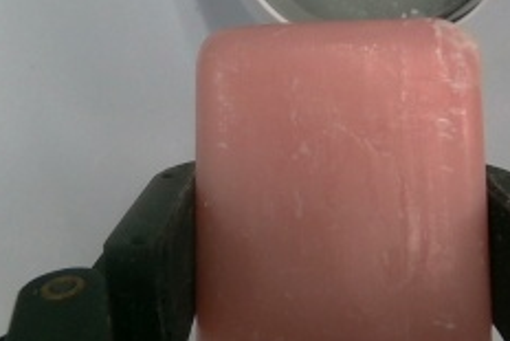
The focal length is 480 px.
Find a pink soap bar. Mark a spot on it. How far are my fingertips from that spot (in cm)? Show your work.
Where the fingertips would meet: pixel (333, 201), depth ≈ 11.2 cm
Pink soap bar: pixel (344, 293), depth ≈ 8.1 cm
Ahead = object depth − fingertip depth = 8.1 − 11.2 = -3.1 cm
Right of the fingertips ≈ -0.1 cm
Down from the fingertips ≈ 1.4 cm
Total distance = √(ahead² + right² + down²) = √((-3.1)² + (-0.1)² + 1.4²) = 3.4 cm
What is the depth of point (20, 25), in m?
0.18
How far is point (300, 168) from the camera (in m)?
0.08
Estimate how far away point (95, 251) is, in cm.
17.5
